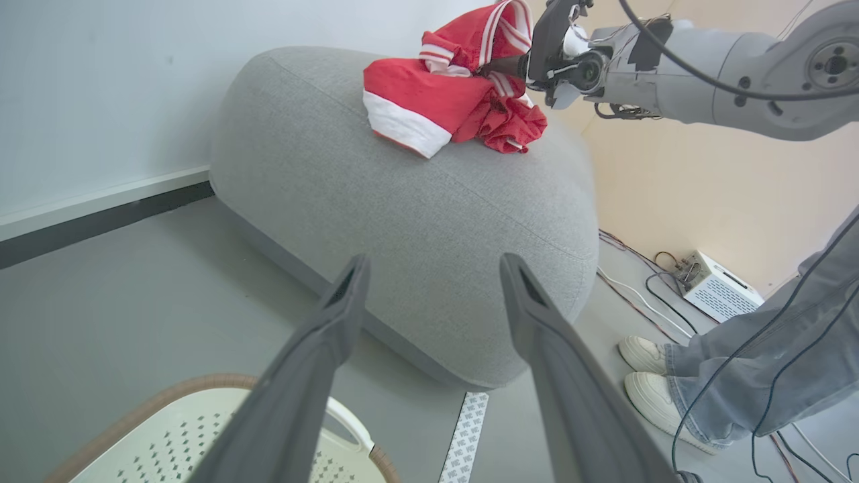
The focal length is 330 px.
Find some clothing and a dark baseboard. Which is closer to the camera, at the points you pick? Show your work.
Clothing: at (437, 104), depth ≈ 38.1 cm
Dark baseboard: at (105, 217), depth ≈ 46.0 cm
Depths: 38.1 < 46.0
Answer: clothing
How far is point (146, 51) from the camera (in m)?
0.400
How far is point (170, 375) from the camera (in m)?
0.378
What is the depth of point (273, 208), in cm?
45.9
